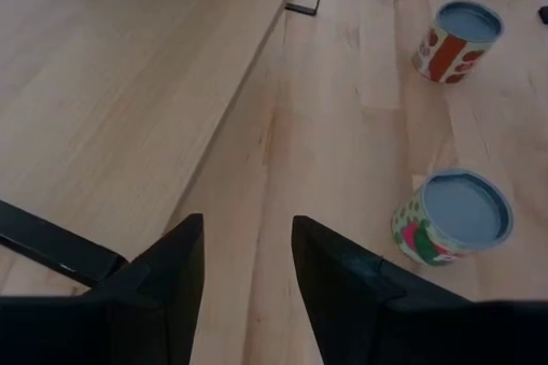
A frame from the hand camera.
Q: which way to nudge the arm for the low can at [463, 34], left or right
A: That's right.
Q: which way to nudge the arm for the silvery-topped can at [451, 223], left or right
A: That's right.
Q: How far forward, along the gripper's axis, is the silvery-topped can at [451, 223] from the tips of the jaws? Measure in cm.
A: The silvery-topped can at [451, 223] is 13.4 centimetres ahead.
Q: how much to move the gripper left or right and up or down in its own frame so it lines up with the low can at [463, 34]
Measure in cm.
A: To line the gripper up with the low can at [463, 34] in its own frame, it should move 23.2 centimetres right and 6.9 centimetres up.
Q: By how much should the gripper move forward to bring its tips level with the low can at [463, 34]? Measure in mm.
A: Roughly 281 millimetres ahead of the tips.
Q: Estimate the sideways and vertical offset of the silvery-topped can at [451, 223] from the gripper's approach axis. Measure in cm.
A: The gripper should go 16.0 centimetres right and 6.6 centimetres down.
